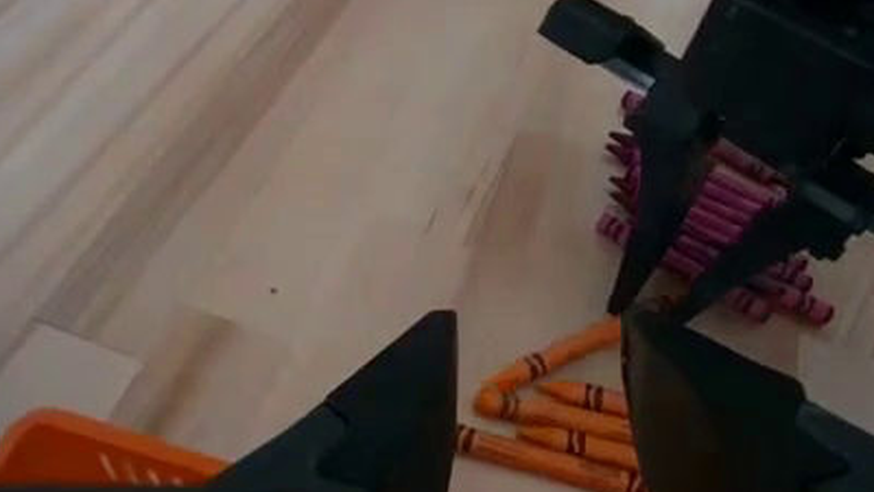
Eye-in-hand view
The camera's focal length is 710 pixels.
To reach the orange crayon at (488,447), the orange basket at (60,449) would have to move horizontally in the image, toward the right.
best vertical move in the frame to get away from the orange crayon at (488,447): up
Gripper direction (vertical, image) to get away from the orange basket at (60,449): up.
